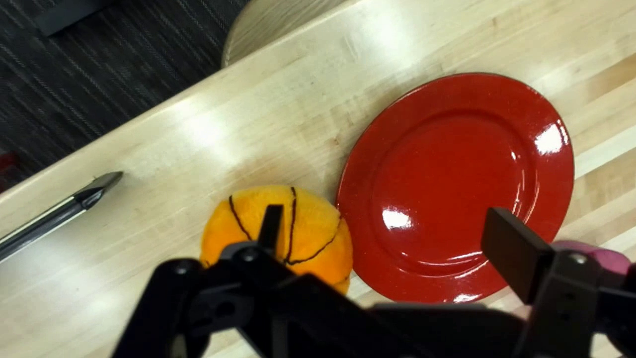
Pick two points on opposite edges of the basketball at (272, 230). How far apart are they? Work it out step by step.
Physical span ≈ 12.5 cm
Opposite edges: (209, 217), (352, 247)
Span in the image = √((352 − 209)² + (247 − 217)²) = 146 px
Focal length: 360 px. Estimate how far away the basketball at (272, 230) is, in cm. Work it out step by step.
Distance = focal length × physical span ÷ span in the image = 360 × 12.5 ÷ 146 = 30.8 cm
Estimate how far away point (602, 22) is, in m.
0.378
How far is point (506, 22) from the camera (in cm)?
36.2
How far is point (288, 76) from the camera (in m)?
0.344
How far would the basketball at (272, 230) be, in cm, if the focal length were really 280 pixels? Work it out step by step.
Distance = focal length × physical span ÷ span in the image = 280 × 12.5 ÷ 146 = 24.0 cm
